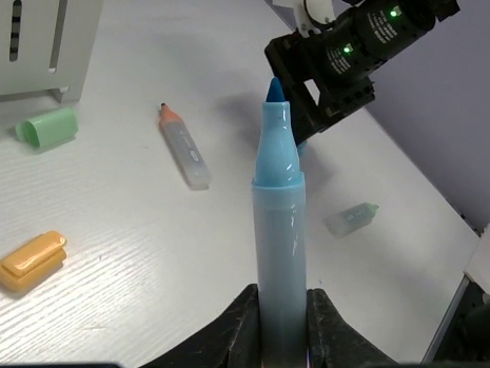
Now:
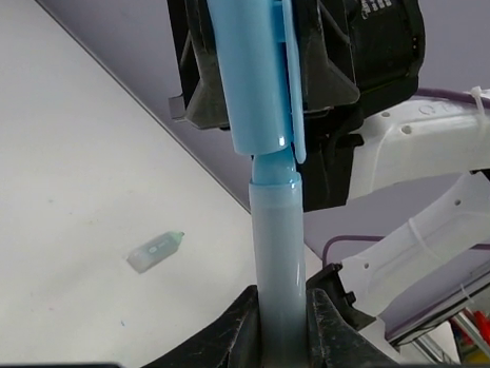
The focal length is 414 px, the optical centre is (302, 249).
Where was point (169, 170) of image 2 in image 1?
[366, 145]
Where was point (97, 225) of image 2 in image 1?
hidden
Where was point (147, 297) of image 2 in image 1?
[342, 261]
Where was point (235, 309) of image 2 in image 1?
on the gripper
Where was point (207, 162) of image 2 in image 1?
[400, 142]
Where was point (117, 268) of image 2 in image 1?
[318, 230]
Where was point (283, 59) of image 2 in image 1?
moved
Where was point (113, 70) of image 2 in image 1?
hidden
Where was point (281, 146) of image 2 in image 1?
moved
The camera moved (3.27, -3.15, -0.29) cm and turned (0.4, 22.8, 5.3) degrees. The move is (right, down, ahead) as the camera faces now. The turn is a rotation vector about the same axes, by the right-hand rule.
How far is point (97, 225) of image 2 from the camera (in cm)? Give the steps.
Same point in image 1: hidden, so can't triangulate
Estimated depth: about 45.6 cm
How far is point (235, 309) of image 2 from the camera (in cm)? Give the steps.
Same point in image 1: it moves with the camera, so can't triangulate
Estimated depth: about 11.4 cm
